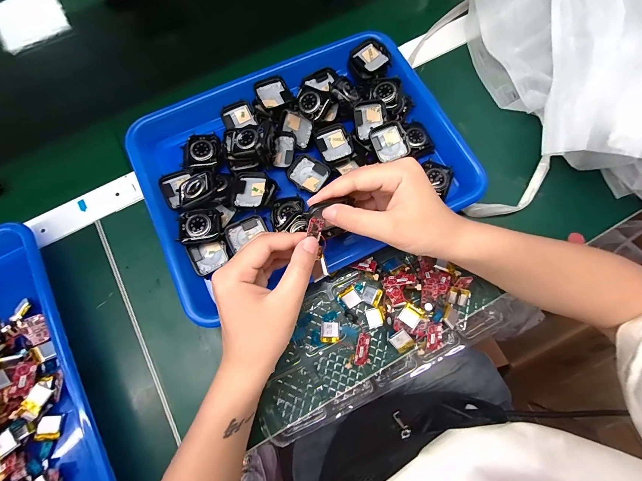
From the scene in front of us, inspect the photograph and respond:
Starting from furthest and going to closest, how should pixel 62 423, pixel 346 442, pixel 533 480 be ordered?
pixel 346 442
pixel 62 423
pixel 533 480

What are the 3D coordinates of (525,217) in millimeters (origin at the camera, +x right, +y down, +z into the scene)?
(227, -25, 328)

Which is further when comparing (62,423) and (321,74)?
(321,74)

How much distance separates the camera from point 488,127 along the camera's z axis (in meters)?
0.379

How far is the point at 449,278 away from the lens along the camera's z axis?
0.305 meters

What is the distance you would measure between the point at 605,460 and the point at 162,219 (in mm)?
417

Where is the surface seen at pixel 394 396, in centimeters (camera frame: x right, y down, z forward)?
(10.8, 22.9, 43.4)

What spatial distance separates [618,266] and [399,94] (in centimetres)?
26.4

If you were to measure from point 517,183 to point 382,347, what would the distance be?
24.7 cm

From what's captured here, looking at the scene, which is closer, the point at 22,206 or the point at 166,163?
the point at 166,163

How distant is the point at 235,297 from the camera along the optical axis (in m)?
0.207

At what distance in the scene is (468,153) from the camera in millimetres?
313

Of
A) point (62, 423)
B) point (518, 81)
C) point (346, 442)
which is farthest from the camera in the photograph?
point (346, 442)

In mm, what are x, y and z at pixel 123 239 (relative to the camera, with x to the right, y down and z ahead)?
(-225, -2, 339)

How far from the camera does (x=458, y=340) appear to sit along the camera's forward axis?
29.2 cm

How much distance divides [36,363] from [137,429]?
11.2 cm

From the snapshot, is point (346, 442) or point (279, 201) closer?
point (279, 201)

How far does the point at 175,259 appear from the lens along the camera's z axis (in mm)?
284

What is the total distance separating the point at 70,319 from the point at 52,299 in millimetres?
26

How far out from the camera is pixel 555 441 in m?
0.249

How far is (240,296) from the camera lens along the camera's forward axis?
0.678 ft

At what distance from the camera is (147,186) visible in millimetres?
302

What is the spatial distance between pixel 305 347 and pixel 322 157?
0.652 feet
